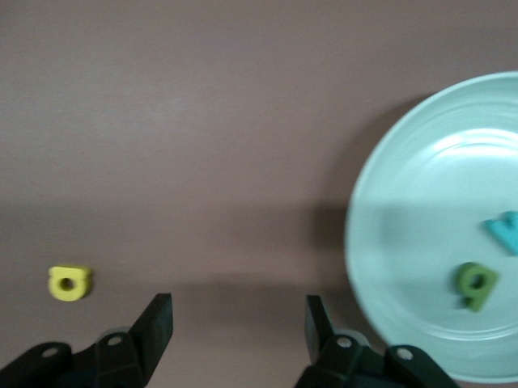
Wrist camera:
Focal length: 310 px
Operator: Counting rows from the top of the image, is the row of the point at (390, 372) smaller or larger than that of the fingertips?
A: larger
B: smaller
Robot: A
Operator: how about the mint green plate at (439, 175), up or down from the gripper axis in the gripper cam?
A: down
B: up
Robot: B
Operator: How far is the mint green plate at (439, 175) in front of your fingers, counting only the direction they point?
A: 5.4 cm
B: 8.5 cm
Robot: A
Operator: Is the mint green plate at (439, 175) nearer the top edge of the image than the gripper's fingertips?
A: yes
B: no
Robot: A
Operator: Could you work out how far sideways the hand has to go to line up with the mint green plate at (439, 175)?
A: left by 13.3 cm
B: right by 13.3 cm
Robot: B
